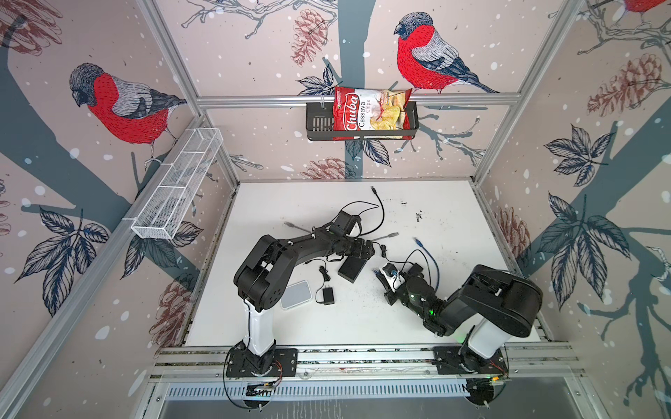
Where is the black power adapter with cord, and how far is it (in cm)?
(328, 294), 85.8 cm
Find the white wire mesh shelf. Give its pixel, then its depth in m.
(167, 203), 0.745 m
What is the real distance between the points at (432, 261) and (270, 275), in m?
0.670
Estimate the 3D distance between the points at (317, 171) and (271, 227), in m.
0.367
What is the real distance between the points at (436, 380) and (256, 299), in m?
0.578
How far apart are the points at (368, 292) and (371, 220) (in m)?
0.312
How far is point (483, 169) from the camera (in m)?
1.232
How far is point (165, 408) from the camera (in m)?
0.690
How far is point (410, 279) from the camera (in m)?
0.714
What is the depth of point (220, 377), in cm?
72.2
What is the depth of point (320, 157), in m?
1.203
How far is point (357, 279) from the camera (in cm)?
91.5
